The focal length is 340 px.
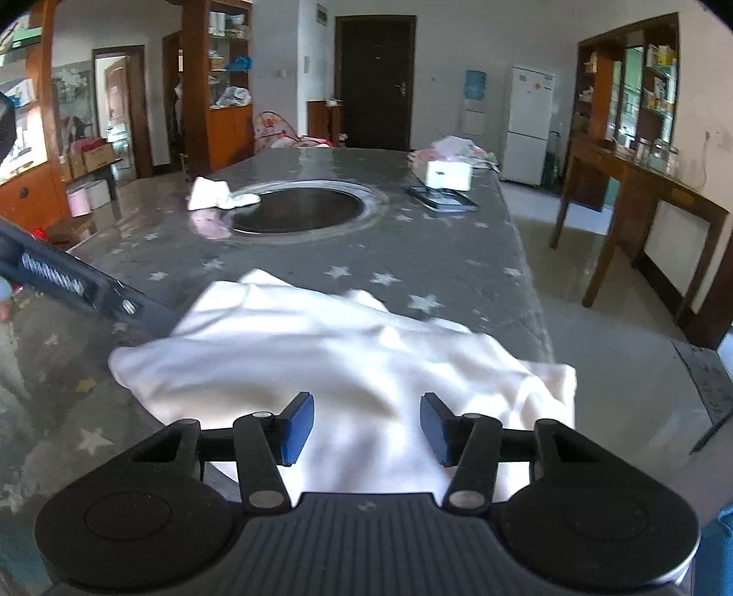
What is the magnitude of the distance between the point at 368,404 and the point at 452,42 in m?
4.601

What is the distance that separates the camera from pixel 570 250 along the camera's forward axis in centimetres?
208.9

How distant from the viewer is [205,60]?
7.601ft

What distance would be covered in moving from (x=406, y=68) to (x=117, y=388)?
4.655m

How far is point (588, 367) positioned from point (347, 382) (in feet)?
4.471

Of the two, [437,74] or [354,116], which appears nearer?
[437,74]

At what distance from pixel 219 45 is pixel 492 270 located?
3.970 meters

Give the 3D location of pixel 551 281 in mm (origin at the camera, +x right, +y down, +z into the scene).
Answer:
(1048, -203, 1714)

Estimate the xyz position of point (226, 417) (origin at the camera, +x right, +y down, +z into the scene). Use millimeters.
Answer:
(-74, 53, 166)

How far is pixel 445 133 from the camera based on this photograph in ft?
12.511

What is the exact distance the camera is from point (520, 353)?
0.816ft

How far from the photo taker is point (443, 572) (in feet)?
0.125

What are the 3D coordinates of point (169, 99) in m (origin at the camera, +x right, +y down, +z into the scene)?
(-2.587, -2.874, 3.246)

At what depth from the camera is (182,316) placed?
0.897 ft

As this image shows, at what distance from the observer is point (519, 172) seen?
343.9cm

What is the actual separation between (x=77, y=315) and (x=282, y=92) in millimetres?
3848

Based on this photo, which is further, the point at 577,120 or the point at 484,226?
the point at 577,120

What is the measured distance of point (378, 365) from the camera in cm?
20.4

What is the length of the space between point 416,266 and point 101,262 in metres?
0.424

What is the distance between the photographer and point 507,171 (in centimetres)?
346.7

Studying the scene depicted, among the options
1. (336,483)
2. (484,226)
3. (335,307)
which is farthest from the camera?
(484,226)

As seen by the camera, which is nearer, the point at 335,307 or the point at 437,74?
the point at 335,307

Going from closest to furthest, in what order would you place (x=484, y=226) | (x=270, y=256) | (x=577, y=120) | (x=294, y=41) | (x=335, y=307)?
(x=335, y=307), (x=270, y=256), (x=484, y=226), (x=294, y=41), (x=577, y=120)
